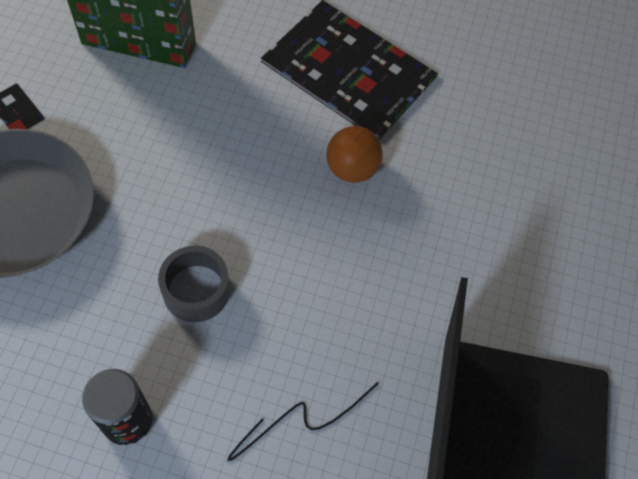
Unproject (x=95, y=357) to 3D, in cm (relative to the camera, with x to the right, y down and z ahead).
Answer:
(-30.1, 15.8, 109.4)

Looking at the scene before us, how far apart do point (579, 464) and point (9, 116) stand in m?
0.968

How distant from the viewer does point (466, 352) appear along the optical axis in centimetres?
110.7

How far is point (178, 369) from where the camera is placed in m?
1.091

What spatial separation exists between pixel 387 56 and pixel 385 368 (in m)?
0.526

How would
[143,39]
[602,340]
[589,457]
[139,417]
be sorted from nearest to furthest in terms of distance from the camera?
[139,417] → [589,457] → [602,340] → [143,39]

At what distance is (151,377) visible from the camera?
1085mm

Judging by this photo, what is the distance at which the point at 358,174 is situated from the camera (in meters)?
1.182

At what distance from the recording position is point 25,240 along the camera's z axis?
1.161 m

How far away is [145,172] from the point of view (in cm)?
122.4

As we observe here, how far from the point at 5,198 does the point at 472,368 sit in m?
0.712

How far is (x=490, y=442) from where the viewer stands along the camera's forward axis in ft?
3.454

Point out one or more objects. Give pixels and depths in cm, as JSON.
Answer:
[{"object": "can", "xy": [117, 406], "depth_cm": 94.3}, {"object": "book", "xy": [349, 69], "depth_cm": 131.6}]

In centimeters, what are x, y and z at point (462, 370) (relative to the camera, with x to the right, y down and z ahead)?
(19.4, 17.6, 109.5)

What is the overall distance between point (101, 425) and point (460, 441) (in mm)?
451

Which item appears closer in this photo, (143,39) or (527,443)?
(527,443)

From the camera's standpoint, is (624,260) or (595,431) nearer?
(595,431)

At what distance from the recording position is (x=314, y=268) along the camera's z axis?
1.166m
